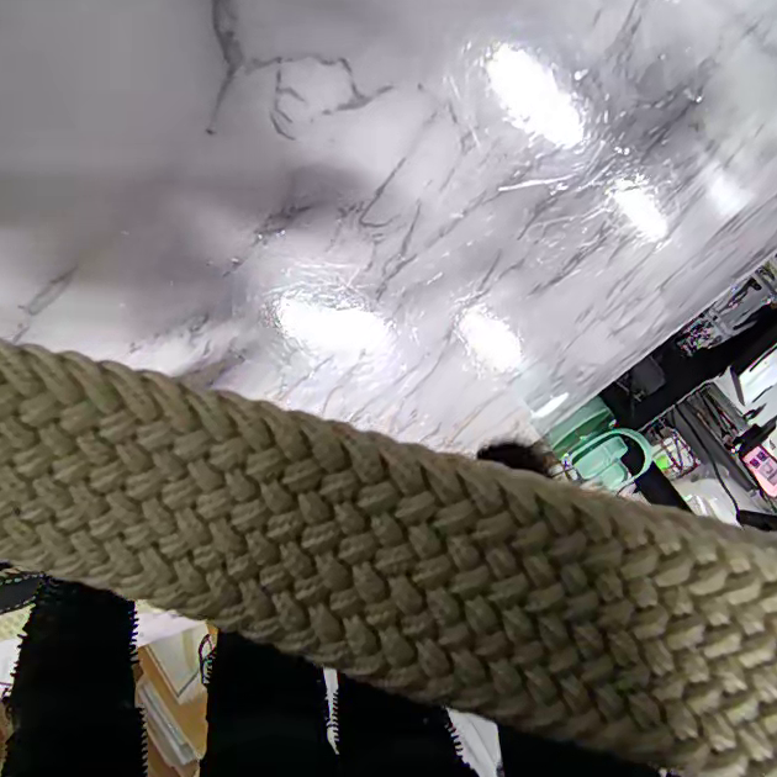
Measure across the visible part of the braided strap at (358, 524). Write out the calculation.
Actual size ≈ 2.8 cm
Edges: (318, 664), (384, 436)
Size in the image = sqrt((384 - 318)^2 + (664 - 436)^2) = 237 px
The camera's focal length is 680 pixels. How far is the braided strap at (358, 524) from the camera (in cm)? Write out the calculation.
Distance from the camera = focal length * actual size / size in the image = 680 * 2.8 / 237 = 8.0 cm
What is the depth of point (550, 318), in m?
0.428
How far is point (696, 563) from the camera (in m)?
0.082
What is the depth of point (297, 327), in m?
0.253
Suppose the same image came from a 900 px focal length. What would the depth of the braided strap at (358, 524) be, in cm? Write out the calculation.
Distance from the camera = focal length * actual size / size in the image = 900 * 2.8 / 237 = 10.6 cm
